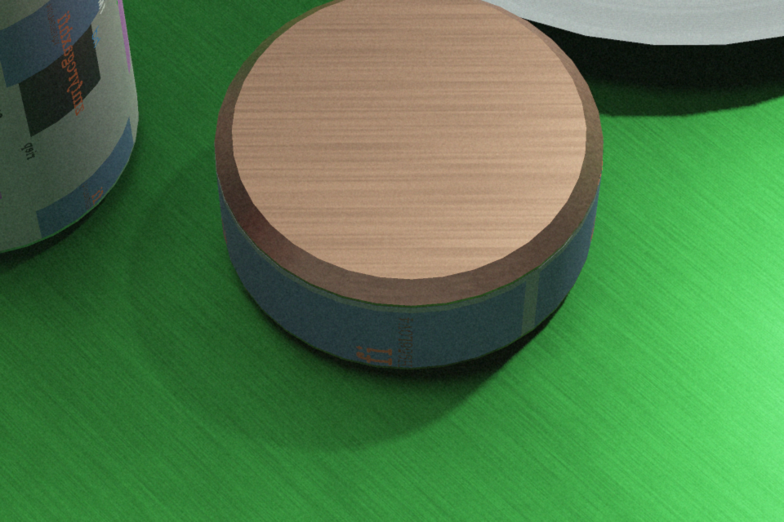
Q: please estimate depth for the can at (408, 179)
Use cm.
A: Somewhere near 49.1 cm.
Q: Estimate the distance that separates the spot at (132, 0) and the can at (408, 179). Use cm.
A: Somewhere around 10.8 cm.
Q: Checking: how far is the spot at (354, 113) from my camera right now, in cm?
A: Somewhere near 50.0 cm.
